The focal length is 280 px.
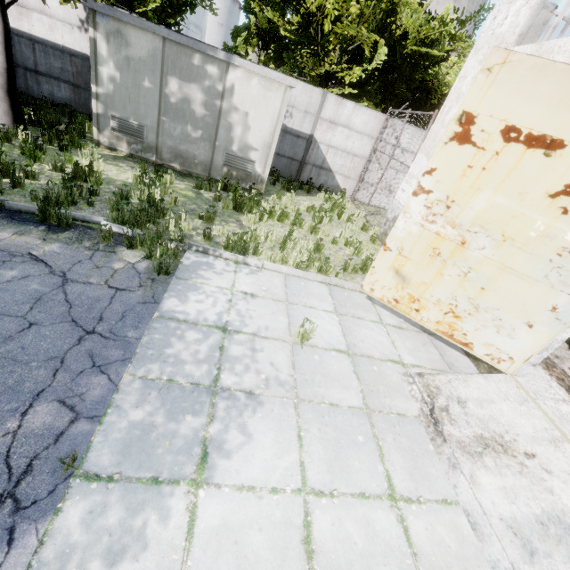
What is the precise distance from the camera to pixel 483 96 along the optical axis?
377 centimetres

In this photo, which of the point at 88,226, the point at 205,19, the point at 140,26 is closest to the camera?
the point at 88,226

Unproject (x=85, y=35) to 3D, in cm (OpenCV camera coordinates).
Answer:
(-719, -898, 1025)

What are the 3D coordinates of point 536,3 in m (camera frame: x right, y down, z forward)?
(5.38, -6.03, 6.09)

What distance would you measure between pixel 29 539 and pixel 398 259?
5296 millimetres

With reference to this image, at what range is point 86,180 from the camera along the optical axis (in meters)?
6.59

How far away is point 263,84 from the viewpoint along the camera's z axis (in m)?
8.26

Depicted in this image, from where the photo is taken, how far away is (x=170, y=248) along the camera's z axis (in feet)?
16.1

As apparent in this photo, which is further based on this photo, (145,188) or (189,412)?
(145,188)

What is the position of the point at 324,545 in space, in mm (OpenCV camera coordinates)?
(339, 2228, 2438)

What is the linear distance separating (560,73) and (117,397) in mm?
6180

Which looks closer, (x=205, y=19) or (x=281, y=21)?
(x=281, y=21)

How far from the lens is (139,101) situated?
833cm

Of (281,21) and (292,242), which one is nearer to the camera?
(292,242)

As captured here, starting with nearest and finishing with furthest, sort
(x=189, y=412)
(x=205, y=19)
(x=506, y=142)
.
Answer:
1. (x=189, y=412)
2. (x=506, y=142)
3. (x=205, y=19)

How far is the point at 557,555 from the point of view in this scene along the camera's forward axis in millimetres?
2818

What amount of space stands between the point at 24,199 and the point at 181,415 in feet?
17.5

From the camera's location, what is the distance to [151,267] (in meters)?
4.81

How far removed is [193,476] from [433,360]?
4.37 m

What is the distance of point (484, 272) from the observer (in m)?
4.41

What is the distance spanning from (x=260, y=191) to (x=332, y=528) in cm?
887

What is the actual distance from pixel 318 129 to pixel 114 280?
11188 mm

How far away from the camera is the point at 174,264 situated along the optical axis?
15.3 feet
